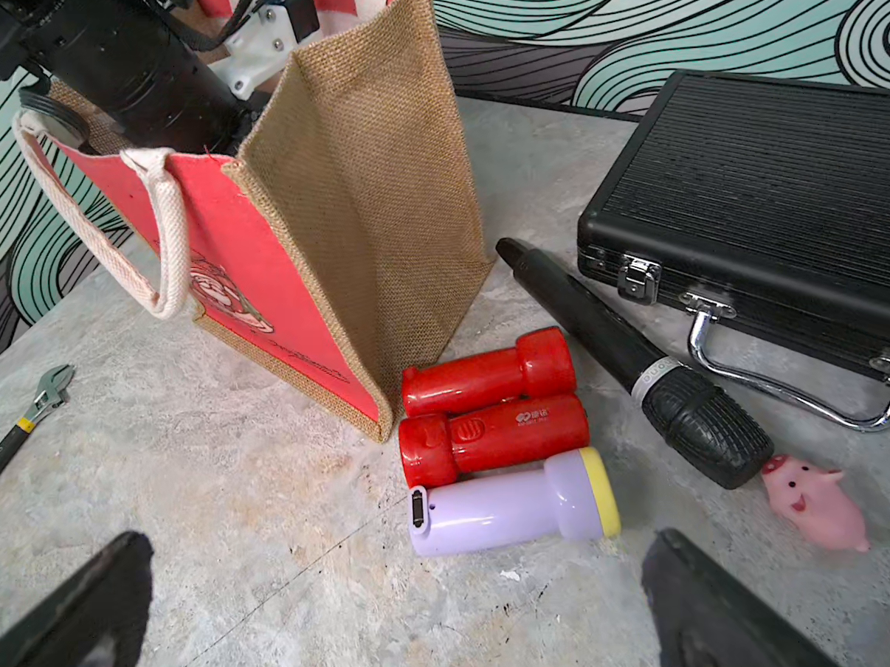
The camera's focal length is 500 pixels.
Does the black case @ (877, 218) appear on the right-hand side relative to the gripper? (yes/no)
yes
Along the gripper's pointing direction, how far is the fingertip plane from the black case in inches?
9.2 in ahead.
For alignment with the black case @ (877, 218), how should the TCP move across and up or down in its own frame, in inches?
The gripper should go 12.0 in right and 0.8 in down.
